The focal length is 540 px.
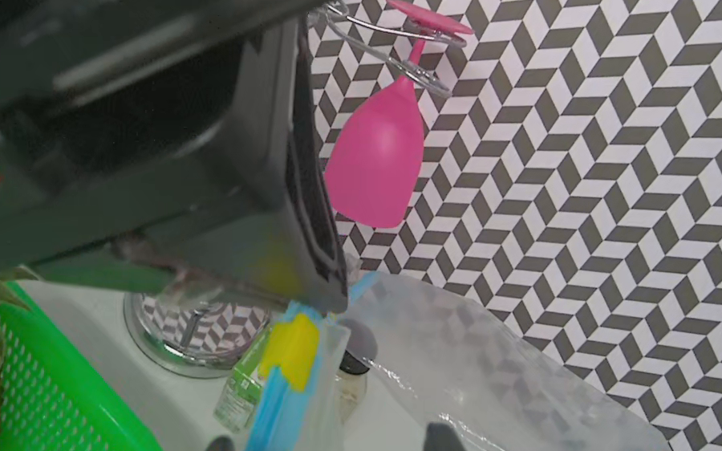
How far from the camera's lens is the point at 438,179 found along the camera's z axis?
0.574 metres

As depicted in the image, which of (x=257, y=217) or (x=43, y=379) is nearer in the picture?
(x=257, y=217)

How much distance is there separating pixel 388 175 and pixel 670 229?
258 mm

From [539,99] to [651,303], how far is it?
0.211 metres

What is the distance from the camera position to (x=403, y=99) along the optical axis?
18.01 inches

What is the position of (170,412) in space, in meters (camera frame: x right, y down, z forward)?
(-0.163, 0.146, 0.461)

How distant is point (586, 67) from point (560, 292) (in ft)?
0.701

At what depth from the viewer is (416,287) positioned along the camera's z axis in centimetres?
62.5

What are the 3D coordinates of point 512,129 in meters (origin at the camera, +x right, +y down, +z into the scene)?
(0.140, -0.088, 0.530)

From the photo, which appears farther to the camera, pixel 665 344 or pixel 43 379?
pixel 665 344

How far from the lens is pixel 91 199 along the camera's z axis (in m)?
0.067

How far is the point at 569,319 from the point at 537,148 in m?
0.173

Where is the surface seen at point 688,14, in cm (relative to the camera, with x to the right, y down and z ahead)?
(25.3, -15.8, 44.7)

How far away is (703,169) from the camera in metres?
0.498

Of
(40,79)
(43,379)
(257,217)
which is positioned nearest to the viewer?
(40,79)

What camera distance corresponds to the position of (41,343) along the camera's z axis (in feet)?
1.077

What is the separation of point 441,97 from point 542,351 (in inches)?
10.81

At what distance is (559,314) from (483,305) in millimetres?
73

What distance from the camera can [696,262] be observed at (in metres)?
0.536

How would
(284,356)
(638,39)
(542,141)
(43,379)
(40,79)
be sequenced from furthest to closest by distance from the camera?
(542,141), (638,39), (43,379), (284,356), (40,79)

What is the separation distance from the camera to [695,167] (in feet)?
1.638

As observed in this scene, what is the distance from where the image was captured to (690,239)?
529 millimetres

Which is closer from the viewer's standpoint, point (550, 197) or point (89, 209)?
point (89, 209)
